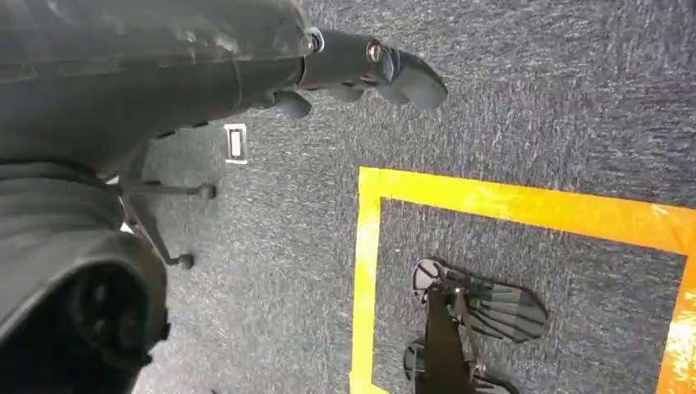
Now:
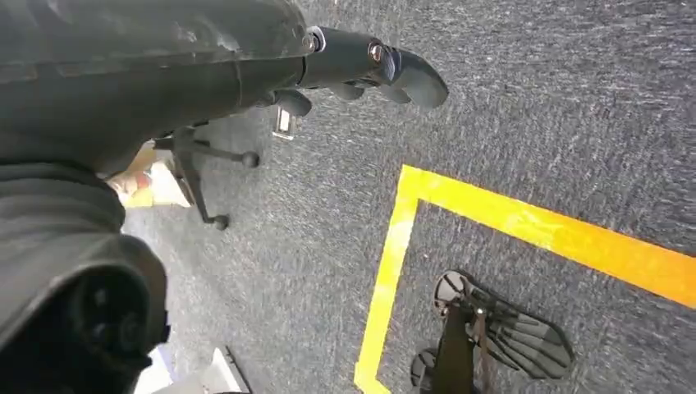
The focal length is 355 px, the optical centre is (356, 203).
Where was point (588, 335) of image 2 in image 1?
[556, 290]
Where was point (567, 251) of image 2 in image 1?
[523, 217]
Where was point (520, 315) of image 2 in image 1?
[494, 286]
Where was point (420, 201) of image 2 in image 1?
[382, 199]
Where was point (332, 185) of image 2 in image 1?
[295, 200]
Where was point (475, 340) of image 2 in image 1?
[458, 319]
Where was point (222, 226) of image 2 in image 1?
[187, 266]
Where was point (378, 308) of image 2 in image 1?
[361, 312]
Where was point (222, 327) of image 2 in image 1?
[205, 371]
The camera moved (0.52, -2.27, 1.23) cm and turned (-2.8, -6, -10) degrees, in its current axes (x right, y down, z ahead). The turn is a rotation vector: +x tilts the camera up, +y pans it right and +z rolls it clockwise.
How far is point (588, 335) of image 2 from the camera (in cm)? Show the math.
In image 1: (556, 290)
Lens distortion: small
Without the rotation = (556, 290) rotated by (2.8, 6, 10) degrees = (587, 315)
Disparity in y = 315 - 335 = -20 px
Pixels from centre = 315 - 203 = 112 px
Depth = (focal length * move down - pixels from centre * move ahead) / disparity = (355 * (-2.27) - 112 * 1.23) / (-20) = (-805.85 - 137.76) / (-20) = -943.61 / (-20) = 47.2 cm
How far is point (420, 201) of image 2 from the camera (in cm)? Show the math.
In image 1: (382, 199)
Lens distortion: small
Without the rotation = (382, 199) rotated by (2.8, 6, 10) degrees = (422, 189)
Disparity in y = 189 - 201 = -12 px
Pixels from centre = 189 - 203 = -14 px
Depth = (focal length * move down - pixels from centre * move ahead) / disparity = (355 * (-2.27) - (-14) * 1.23) / (-12) = (-805.85 - (-17.22)) / (-12) = -788.63 / (-12) = 65.7 cm
